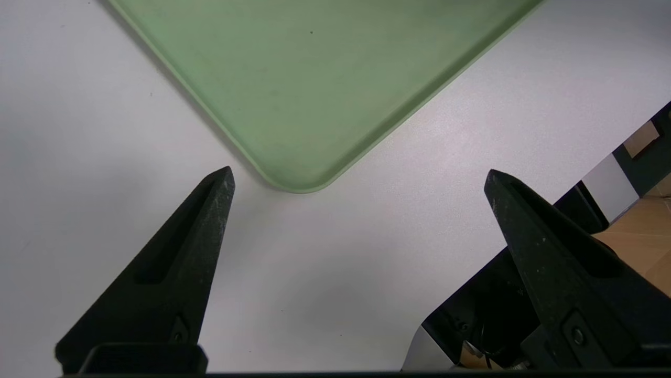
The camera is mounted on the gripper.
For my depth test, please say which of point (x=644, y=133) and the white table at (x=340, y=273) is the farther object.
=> point (x=644, y=133)
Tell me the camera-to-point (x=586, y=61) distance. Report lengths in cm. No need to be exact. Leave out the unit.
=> 27
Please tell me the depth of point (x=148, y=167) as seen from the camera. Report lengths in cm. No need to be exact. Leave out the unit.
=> 23
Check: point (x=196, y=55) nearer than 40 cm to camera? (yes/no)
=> yes
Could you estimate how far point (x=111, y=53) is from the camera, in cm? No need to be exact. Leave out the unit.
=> 22
